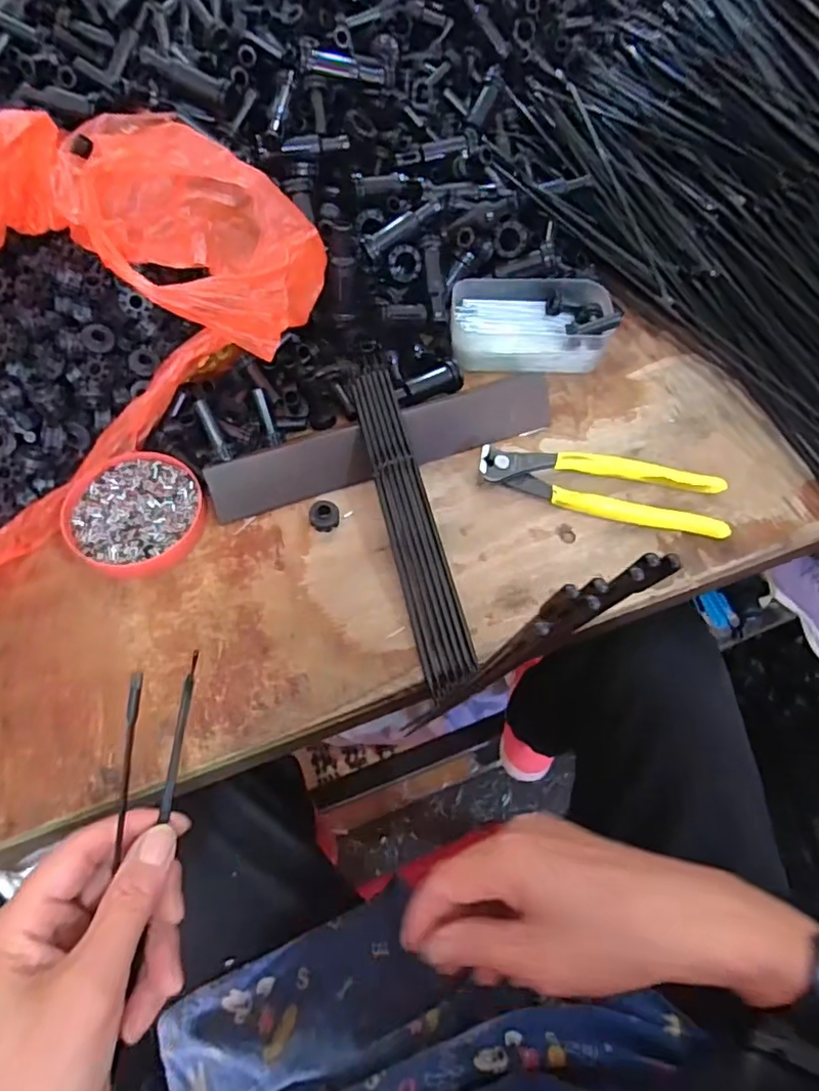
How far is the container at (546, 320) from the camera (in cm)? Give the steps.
Edges: (450, 325), (619, 325)
Actual size across the line of sight ≈ 13.0 cm
Size in the image = 619 - 450 = 169 px
Focal length ≈ 590 px
Distance from the camera = focal length * actual size / size in the image = 590 * 13.0 / 169 = 45.4 cm
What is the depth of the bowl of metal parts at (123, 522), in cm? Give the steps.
Edges: (61, 514), (205, 514)
Actual size across the line of sight ≈ 8.9 cm
Size in the image = 205 - 61 = 144 px
Distance from the camera = focal length * actual size / size in the image = 590 * 8.9 / 144 = 36.5 cm
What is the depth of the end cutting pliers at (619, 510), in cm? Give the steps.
Edges: (479, 475), (725, 522)
Actual size across the line of sight ≈ 17.0 cm
Size in the image = sqrt((725 - 479)^2 + (522 - 475)^2) = 250 px
Distance from the camera = focal length * actual size / size in the image = 590 * 17.0 / 250 = 40.1 cm
